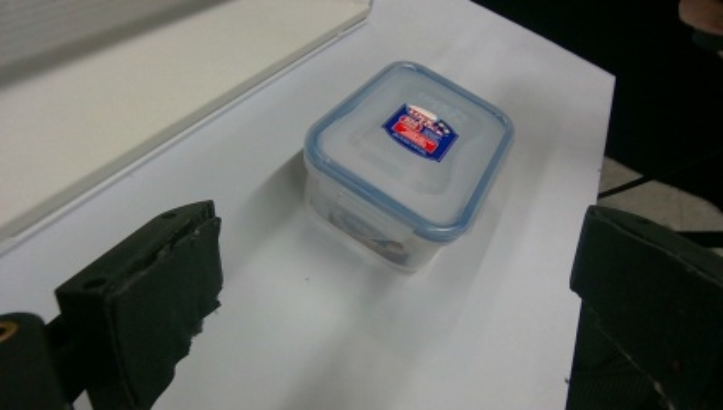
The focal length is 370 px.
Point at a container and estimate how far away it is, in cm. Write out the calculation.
Position in the image: (410, 161)
Opposite edges: (325, 116), (477, 207)
Span in the image = √((477 - 325)² + (207 - 116)²) = 177 px
True span ≈ 9.0 cm
Depth = focal length · true span / span in the image = 370 · 9.0 / 177 = 18.8 cm
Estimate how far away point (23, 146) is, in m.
0.182
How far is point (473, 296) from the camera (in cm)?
21.1
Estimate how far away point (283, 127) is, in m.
0.256
